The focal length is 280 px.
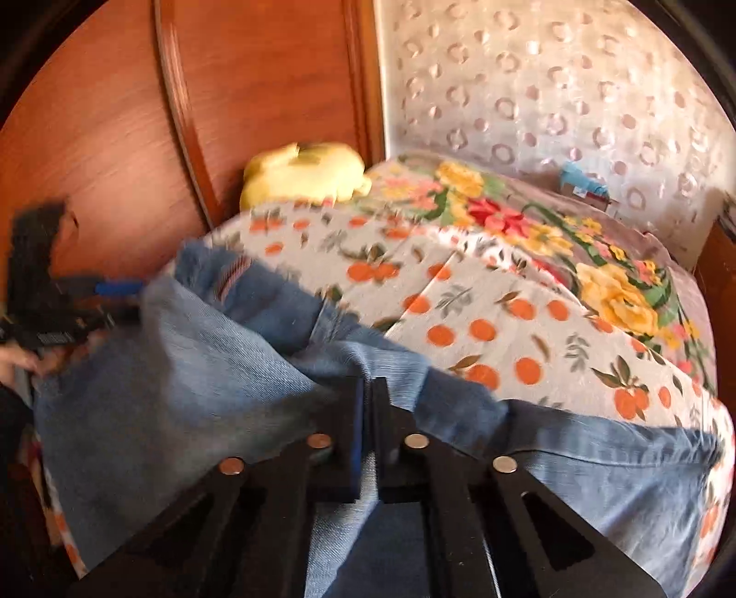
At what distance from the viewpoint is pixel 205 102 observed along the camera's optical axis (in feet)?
1.574

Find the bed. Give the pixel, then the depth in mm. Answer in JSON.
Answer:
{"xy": [529, 331], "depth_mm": 190}

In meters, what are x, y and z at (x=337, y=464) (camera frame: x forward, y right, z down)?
(0.071, -0.008, 0.041)

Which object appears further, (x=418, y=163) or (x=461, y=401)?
(x=418, y=163)

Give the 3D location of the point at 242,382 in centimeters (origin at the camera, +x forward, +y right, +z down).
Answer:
(11.7, -5.5, 3.0)

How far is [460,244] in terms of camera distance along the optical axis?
575 millimetres

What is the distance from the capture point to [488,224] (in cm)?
75.3

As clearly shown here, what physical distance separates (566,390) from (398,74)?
207.5 cm

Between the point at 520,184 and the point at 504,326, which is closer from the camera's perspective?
the point at 504,326

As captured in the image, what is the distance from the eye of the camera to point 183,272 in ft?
0.643

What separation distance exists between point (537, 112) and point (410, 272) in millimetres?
1680

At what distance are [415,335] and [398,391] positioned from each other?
75 millimetres

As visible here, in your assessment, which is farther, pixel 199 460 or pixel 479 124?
pixel 479 124

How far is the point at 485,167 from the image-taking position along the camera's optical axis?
1.557 metres

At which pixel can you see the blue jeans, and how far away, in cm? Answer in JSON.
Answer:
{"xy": [193, 368], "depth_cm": 11.7}

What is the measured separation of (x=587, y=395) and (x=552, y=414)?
2.52 inches

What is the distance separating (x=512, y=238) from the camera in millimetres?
705

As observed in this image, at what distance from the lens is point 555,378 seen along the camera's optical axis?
0.162 meters

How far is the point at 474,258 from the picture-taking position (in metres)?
0.246
